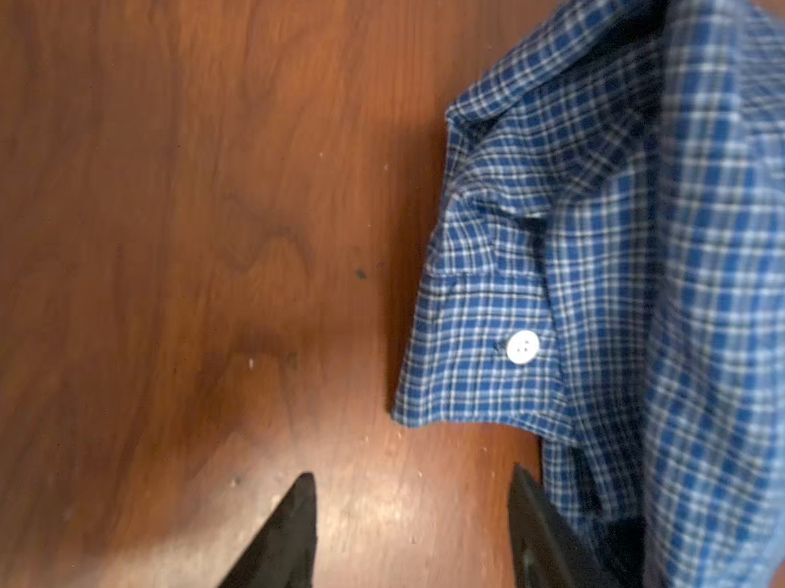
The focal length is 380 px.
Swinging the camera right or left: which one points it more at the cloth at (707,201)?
Right.
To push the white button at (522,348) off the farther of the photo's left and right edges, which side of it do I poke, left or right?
Right.
